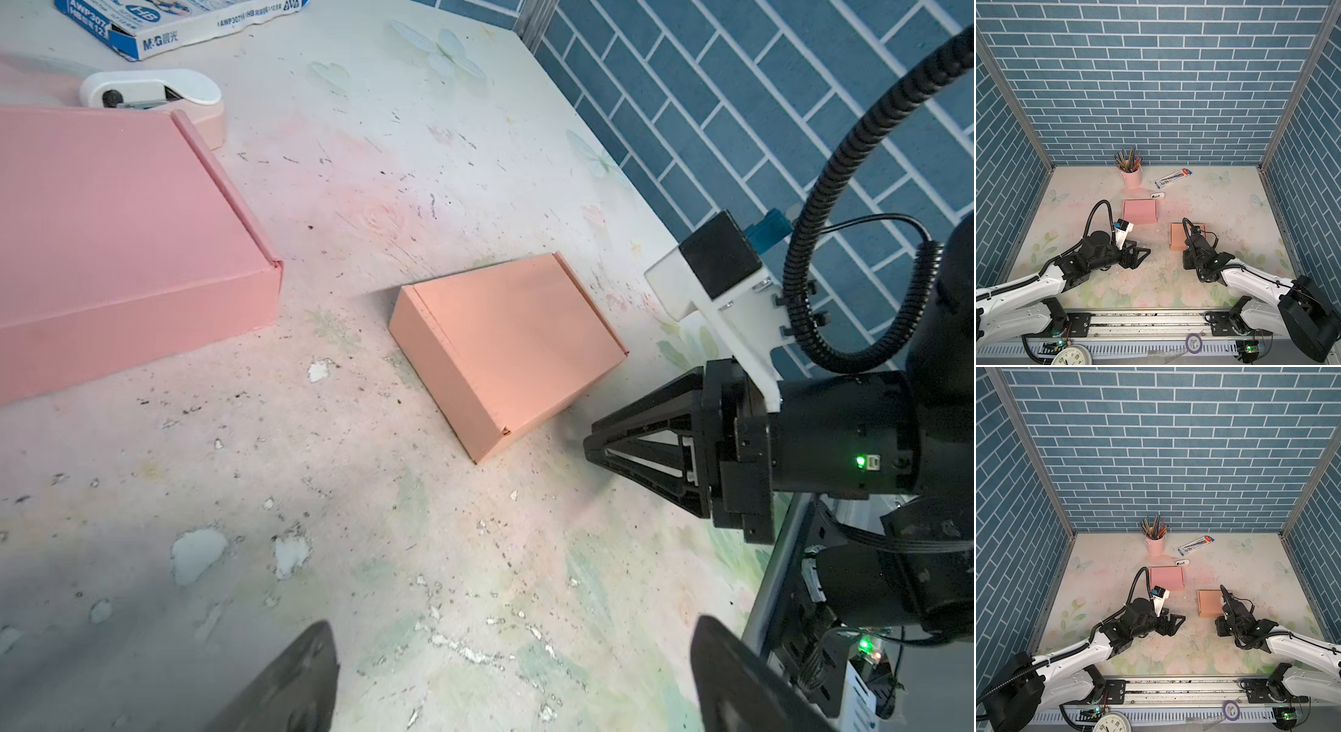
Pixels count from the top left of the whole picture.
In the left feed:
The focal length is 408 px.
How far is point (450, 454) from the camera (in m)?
0.257
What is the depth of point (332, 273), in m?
0.274
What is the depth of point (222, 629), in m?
0.169
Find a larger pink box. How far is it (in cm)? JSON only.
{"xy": [81, 235], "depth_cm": 16.9}
